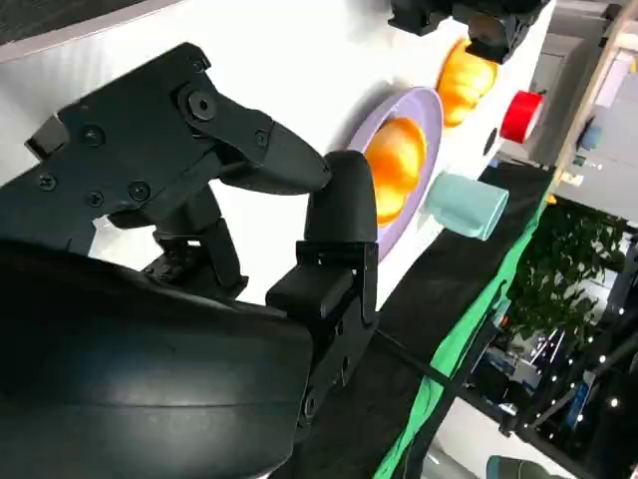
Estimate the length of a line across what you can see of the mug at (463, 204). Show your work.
Real size: about 7.9 cm
Edges: (455, 231), (472, 179)
Apparent size = sqrt((472 - 455)^2 + (231 - 179)^2) = 55 px
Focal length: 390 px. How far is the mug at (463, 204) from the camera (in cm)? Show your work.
Distance from the camera = focal length * real size / apparent size = 390 * 7.9 / 55 = 56.0 cm
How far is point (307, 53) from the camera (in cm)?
23.7
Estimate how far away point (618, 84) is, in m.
1.834
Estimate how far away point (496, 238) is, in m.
1.036
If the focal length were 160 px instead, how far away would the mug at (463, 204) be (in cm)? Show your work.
Distance from the camera = focal length * real size / apparent size = 160 * 7.9 / 55 = 23.0 cm
